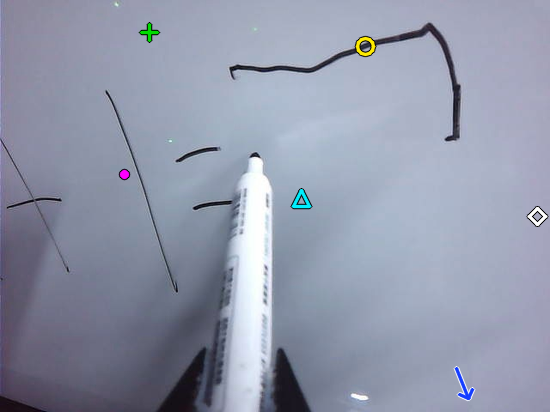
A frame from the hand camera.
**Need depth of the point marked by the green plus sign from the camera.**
It's roughly 164 mm from the lens.

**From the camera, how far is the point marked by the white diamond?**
The camera is 145 mm from the point marked by the white diamond.

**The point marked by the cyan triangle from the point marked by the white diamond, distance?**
That's roughly 91 mm.

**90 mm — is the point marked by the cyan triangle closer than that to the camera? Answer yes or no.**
No.

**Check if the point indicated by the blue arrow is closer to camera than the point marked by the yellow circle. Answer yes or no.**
No.

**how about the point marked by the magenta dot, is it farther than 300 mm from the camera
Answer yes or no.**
No.

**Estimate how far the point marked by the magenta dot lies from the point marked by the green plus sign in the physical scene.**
About 79 mm apart.

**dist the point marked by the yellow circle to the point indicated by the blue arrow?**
About 183 mm.

